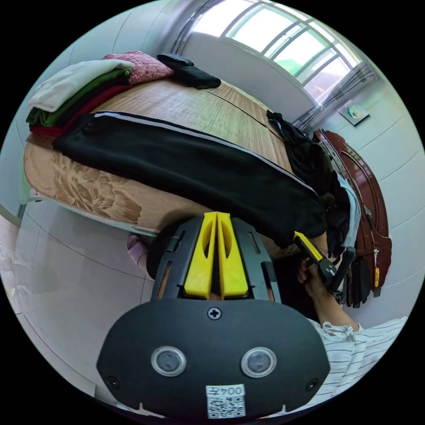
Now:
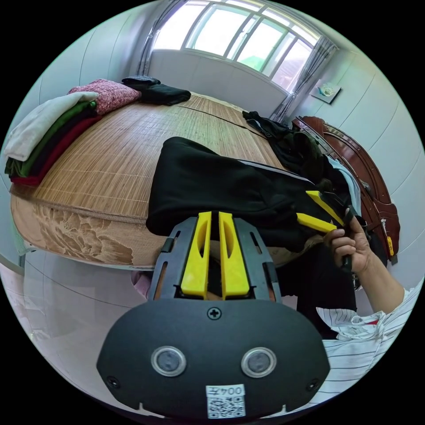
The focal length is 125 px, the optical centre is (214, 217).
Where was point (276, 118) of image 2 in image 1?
[299, 125]
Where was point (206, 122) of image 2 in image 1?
[230, 112]
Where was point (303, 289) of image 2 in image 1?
[283, 286]
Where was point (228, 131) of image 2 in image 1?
[248, 125]
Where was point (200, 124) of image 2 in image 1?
[224, 113]
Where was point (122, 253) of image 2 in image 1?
[132, 209]
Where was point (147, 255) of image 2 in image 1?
[154, 217]
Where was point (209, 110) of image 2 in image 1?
[235, 101]
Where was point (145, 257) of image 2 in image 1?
[152, 219]
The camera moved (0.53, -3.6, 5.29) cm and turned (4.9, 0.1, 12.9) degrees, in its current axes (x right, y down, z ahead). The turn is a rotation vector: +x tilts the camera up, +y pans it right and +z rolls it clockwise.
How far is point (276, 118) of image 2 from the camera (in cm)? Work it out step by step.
Same point in image 1: (299, 125)
Lens distortion: too large to triangulate
Depth ≈ 239.7 cm
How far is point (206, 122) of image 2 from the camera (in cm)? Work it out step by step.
Same point in image 1: (230, 112)
Lens distortion: too large to triangulate
Depth ≈ 74.3 cm
